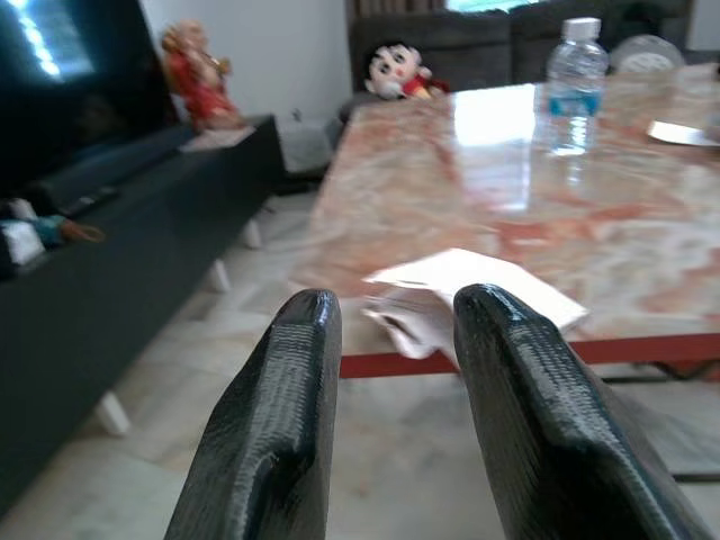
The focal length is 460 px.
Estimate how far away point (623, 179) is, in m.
0.446
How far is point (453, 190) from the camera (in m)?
0.476
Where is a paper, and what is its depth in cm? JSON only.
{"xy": [413, 309], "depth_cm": 26.5}
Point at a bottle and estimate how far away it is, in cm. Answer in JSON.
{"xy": [578, 61], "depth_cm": 47.7}
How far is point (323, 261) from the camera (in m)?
0.377
